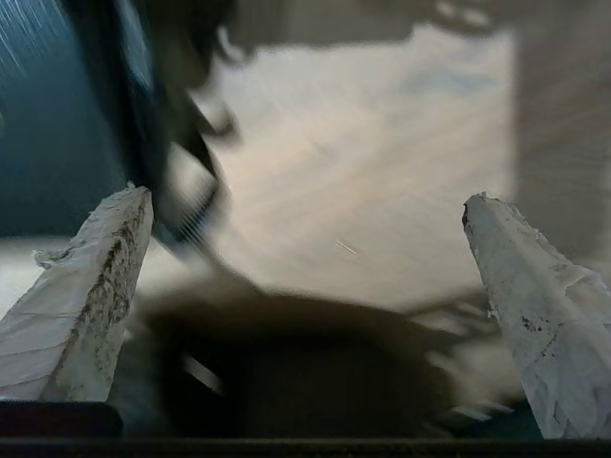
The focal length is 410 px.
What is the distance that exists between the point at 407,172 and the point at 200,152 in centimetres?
18.2

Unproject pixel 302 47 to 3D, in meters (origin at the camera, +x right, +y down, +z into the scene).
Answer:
(-0.002, -0.123, 0.278)

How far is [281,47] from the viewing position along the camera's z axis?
0.276 m

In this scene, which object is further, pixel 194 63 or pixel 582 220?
pixel 582 220

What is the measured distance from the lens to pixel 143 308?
47.9 cm

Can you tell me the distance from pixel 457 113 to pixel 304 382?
1.002 ft

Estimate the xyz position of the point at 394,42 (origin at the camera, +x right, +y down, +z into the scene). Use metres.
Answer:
(0.061, -0.128, 0.284)

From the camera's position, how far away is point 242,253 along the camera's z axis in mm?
430

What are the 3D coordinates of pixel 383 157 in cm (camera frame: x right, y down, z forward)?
(6.7, -6.2, 35.8)

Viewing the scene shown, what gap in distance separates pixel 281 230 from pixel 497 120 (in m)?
0.212

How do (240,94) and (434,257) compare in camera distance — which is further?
(434,257)

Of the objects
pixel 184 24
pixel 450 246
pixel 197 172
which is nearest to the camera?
pixel 184 24

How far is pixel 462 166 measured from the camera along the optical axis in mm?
377

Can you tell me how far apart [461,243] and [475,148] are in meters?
0.128

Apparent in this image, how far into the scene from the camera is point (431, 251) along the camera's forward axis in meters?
0.463

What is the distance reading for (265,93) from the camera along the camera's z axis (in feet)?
0.982

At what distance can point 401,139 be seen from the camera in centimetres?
34.5

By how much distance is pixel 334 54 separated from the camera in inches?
11.21

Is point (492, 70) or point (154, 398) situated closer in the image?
point (492, 70)

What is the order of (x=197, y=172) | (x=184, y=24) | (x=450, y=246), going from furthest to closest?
(x=450, y=246) → (x=197, y=172) → (x=184, y=24)

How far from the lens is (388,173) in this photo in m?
0.372

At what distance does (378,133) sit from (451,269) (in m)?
0.228

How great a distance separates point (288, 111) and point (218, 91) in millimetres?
54
